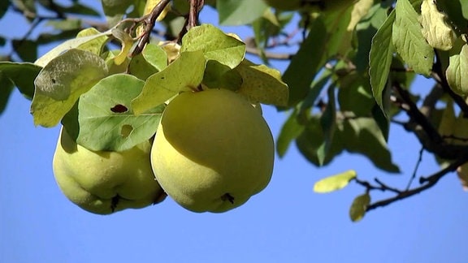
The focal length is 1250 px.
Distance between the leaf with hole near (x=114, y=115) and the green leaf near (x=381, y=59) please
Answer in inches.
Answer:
~6.9 in
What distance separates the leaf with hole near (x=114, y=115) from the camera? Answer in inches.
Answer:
~30.7 in
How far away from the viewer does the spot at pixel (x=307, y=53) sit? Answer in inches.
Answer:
~42.1 in
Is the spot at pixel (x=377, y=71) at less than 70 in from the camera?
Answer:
yes
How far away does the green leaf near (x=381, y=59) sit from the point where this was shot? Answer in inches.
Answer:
~31.9 in
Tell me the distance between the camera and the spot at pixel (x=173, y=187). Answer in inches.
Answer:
~29.3 in
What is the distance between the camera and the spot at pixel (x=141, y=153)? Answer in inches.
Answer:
~31.4 in
